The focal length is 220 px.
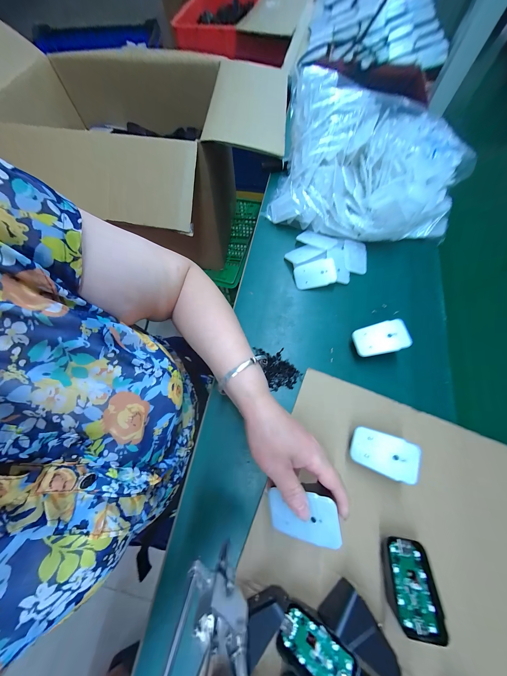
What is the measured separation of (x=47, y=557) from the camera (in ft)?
0.498

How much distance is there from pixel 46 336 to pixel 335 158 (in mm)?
485

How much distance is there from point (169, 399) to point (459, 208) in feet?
6.026

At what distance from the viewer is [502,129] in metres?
0.944

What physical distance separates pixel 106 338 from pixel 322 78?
546 mm

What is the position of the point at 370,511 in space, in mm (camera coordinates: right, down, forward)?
(144, 214, 268)

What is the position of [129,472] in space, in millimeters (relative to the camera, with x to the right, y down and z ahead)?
(-106, 115, 186)

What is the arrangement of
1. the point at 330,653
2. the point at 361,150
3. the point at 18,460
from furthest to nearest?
the point at 361,150 > the point at 330,653 > the point at 18,460

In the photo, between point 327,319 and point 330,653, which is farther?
point 327,319

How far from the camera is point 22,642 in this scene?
5.60 inches

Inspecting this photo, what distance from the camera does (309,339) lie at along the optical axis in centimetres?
35.5

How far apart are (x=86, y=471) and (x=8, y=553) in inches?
2.05

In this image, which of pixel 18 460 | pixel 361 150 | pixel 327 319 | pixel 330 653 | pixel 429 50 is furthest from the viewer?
pixel 429 50

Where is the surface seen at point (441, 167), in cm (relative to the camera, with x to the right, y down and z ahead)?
(30.2, -27.4, 35.0)

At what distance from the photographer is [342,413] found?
30.4cm

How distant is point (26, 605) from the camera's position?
142 millimetres

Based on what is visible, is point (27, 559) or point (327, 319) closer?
point (27, 559)

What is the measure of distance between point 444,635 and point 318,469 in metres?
0.188

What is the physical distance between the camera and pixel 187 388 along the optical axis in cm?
34.4

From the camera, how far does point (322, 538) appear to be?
0.204m

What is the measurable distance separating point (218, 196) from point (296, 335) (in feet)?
1.970

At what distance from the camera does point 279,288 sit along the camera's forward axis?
0.392 m

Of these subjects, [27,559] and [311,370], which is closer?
[27,559]
